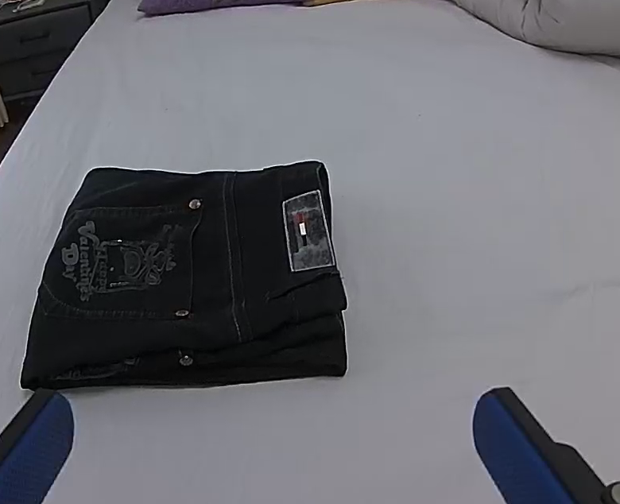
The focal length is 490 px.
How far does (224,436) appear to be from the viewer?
0.324 metres

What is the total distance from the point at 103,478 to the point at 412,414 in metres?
0.223

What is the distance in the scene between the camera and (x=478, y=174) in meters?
0.553

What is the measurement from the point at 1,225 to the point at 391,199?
17.27 inches

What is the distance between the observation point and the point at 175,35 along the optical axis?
3.023 ft

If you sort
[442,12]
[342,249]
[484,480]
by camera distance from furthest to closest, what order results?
[442,12], [342,249], [484,480]

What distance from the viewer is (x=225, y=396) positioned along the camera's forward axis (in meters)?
0.346

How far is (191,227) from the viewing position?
405 mm

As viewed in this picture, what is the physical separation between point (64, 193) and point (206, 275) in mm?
277

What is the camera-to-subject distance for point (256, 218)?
41.7cm

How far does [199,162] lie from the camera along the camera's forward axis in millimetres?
565

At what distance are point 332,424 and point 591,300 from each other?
0.895 feet

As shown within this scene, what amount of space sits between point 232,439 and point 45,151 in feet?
1.609

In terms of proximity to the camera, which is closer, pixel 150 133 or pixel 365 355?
pixel 365 355

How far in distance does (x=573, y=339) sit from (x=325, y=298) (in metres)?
0.223

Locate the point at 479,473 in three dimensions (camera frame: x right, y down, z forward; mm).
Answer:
(118, 151, 301)

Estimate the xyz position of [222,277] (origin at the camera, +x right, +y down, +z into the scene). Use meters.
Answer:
(-0.065, 0.019, 0.364)

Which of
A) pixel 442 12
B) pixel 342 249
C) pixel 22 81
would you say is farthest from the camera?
pixel 22 81

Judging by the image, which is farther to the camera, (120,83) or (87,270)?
(120,83)

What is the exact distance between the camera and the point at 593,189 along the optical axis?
1.765ft

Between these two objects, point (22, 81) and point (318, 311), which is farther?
point (22, 81)

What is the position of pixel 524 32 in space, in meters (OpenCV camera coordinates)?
(0.462, -0.460, 0.906)

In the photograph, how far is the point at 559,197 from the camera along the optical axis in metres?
0.523
